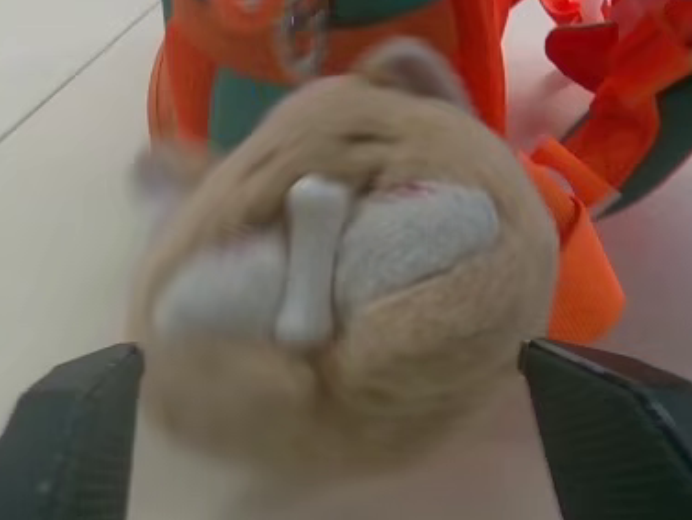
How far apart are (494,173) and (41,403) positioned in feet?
0.261

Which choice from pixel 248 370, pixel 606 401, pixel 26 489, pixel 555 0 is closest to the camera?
pixel 26 489

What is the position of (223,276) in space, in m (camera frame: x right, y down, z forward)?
(-0.019, 0.003, 0.113)

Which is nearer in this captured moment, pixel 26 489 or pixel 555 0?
pixel 26 489

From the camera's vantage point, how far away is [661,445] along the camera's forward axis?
0.235 feet

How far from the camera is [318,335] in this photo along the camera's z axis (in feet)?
0.360

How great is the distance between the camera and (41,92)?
394mm

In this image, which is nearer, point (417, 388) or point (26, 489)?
point (26, 489)

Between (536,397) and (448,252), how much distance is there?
25mm

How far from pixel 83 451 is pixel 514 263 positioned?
73mm

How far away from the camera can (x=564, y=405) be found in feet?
0.307

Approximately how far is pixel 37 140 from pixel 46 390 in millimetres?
308

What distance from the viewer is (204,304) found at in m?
0.112

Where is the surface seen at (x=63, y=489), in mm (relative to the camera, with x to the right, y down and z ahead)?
(-25, 21, 61)

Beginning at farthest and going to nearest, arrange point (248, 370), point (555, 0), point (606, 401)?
point (555, 0) > point (248, 370) > point (606, 401)

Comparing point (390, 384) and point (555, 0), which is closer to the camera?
point (390, 384)

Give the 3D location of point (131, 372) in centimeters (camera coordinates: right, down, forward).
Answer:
(-2.7, 1.4, 8.9)

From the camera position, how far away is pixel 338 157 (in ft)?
0.392

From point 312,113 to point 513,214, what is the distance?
0.037 m

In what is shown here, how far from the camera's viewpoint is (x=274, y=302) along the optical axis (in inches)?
4.40

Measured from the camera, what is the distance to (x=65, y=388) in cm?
7.5

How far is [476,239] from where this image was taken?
114 mm

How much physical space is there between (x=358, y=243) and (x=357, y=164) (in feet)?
0.047
